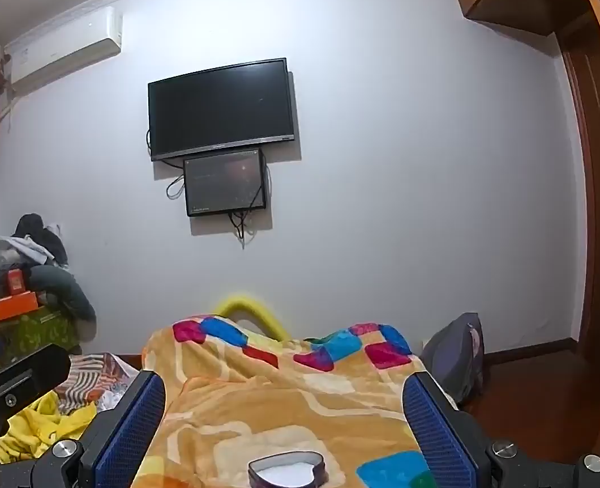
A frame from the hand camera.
| point x=76, y=77 camera distance | 1.64 m |
| point x=118, y=302 camera distance | 1.73 m |
| point x=477, y=275 camera distance | 1.68 m |
| point x=180, y=18 camera distance | 1.61 m |
| point x=503, y=123 camera distance | 1.61 m |
| point x=161, y=28 camera distance | 1.61 m |
| straight-line distance point x=161, y=28 to point x=118, y=302 | 1.58 m |
| estimated depth of point x=523, y=172 | 1.63 m |
